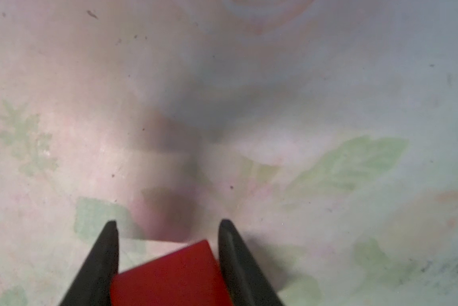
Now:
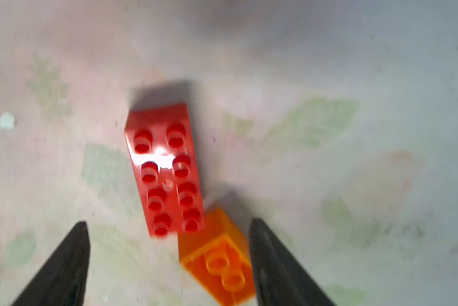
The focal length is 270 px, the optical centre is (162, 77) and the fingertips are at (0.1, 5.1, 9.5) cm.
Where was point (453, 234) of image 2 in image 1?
out of view
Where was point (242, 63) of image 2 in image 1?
[269, 102]
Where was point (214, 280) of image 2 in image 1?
out of view
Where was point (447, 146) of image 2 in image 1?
out of view
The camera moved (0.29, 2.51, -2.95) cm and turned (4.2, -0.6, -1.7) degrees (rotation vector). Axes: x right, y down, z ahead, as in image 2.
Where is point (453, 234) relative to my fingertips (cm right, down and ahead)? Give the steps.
Match in image 1: out of view, so can't triangulate
Depth ≈ 17.4 cm
Right of the camera ≈ 18.9 cm
Down from the camera ≈ 9.4 cm
Offset = (right, down, depth) − fingertips = (18.9, 9.4, 17.4) − (0.1, 5.1, 9.5) = (18.8, 4.3, 7.9) cm
Between the fingers? no
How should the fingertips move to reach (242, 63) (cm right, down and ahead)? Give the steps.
Match in image 1: (269, 102)
Lens distortion: small
Without the rotation = (269, 102) rotated by (-4.2, 0.6, 1.7) degrees = (272, 126)
Shift in y = 126 − 63 = 63 px
Pixels from centre = 126 − 77 = 49 px
Depth = (focal length × move down − pixels from centre × move ahead) / shift = (270 × 2.51 − 49 × (-2.95)) / 63 = (677.7 − (-144.55)) / 63 = 822.25 / 63 = 13.1 cm
Right of the camera = (x − centre x) × depth / focal length = (242 − 162) × 13.1 / 270 = 3.9 cm
Down from the camera = (y − centre y) × depth / focal length = (63 − 77) × 13.1 / 270 = -0.7 cm
Offset = (right, down, depth) − fingertips = (3.9, -0.7, 13.1) − (0.1, 5.1, 9.5) = (3.8, -5.8, 3.6) cm
Between the fingers? no
